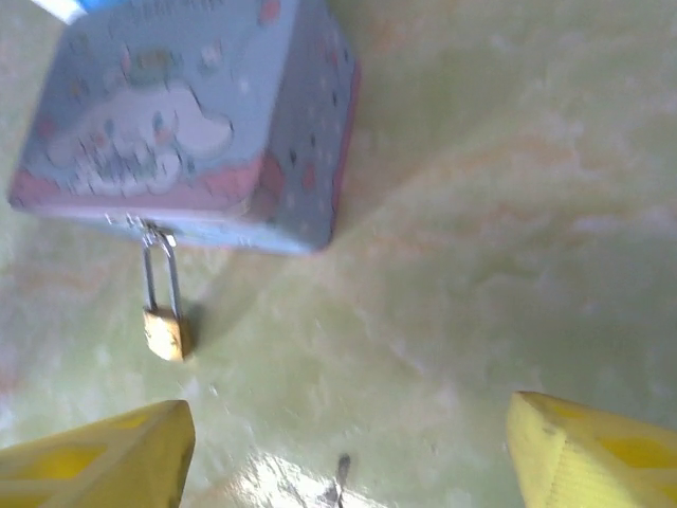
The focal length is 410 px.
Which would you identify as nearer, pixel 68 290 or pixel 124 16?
pixel 124 16

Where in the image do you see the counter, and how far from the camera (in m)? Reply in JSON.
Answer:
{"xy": [508, 212], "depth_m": 0.193}

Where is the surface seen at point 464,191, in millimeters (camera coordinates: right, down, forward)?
(61, -31, 203)

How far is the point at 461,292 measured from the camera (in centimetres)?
19.2

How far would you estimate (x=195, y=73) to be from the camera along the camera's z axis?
0.191 meters

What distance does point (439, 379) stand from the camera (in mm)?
186

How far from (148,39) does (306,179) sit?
4.55 inches

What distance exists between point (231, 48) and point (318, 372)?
160 mm

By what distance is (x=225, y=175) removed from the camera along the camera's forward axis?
0.551ft

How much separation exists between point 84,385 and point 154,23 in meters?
0.230

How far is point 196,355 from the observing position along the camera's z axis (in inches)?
9.60

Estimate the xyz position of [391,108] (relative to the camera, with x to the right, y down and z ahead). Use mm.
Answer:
(28, -82, 232)

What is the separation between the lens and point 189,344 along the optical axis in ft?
0.795

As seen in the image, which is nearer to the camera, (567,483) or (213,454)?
(567,483)

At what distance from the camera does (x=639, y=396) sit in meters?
0.156

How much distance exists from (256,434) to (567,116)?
0.724ft

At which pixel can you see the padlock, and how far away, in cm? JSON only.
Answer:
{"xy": [166, 331], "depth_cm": 23.3}

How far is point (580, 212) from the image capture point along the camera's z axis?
0.591 ft
